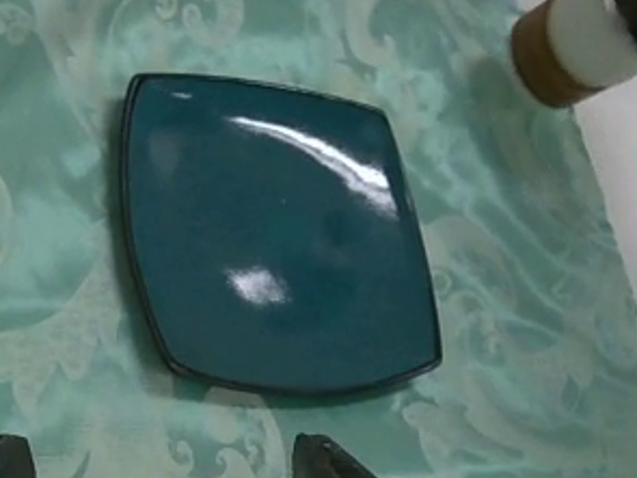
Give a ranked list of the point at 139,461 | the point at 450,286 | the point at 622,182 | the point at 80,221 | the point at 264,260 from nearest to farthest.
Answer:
the point at 139,461 < the point at 80,221 < the point at 264,260 < the point at 450,286 < the point at 622,182

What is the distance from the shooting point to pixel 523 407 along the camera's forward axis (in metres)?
0.517

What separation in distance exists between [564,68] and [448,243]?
13.6cm

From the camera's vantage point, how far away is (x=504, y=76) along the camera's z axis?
64.5 cm

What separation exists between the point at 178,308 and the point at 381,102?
0.737 ft

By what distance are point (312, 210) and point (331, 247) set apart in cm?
2.3

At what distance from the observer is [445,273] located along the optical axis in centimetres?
53.6

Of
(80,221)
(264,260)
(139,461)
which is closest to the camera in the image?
(139,461)

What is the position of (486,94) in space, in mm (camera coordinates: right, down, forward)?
(114, -98, 627)

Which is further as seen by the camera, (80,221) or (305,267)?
(305,267)

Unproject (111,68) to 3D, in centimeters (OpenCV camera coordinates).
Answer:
(-11.3, -9.2, 46.3)

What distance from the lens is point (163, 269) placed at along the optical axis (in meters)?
0.416

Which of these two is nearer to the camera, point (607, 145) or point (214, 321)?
point (214, 321)

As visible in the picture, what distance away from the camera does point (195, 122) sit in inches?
18.25

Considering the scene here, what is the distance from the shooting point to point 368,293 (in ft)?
1.564

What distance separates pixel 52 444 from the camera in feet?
1.181

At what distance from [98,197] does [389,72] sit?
23.6cm

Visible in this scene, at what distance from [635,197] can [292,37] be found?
29.8 cm

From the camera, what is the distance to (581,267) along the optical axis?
1.981 ft

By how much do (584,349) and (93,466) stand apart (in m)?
0.339

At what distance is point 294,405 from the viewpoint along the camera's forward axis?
17.13 inches

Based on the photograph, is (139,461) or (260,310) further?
(260,310)

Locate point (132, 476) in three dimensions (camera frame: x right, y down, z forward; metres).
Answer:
(-0.085, 0.108, 0.371)
